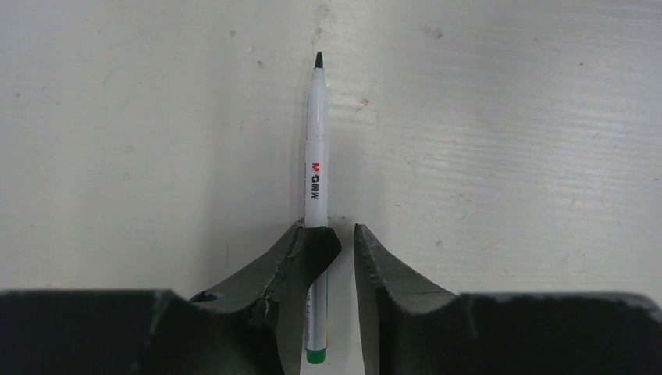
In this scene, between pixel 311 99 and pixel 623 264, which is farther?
pixel 623 264

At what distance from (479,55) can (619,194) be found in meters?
0.094

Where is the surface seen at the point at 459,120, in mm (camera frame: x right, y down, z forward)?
(55, -31, 150)

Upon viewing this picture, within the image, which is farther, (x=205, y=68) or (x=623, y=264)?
(x=623, y=264)

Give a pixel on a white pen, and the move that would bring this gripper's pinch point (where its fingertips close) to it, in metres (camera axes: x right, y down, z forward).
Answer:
(316, 156), offset (-0.006, -0.032, -0.007)

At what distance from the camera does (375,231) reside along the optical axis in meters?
0.154

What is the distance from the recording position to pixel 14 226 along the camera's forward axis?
14.4cm

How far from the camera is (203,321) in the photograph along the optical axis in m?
0.042

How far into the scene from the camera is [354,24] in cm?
14.2

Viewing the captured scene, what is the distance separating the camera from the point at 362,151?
149mm

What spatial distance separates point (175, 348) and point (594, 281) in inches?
7.60

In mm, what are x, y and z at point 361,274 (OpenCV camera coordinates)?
(9, 31, 125)

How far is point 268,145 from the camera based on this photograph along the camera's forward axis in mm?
146

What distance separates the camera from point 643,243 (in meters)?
0.162

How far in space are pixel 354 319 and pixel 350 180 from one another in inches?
2.58

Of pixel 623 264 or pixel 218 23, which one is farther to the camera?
pixel 623 264

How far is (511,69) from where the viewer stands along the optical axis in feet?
0.486
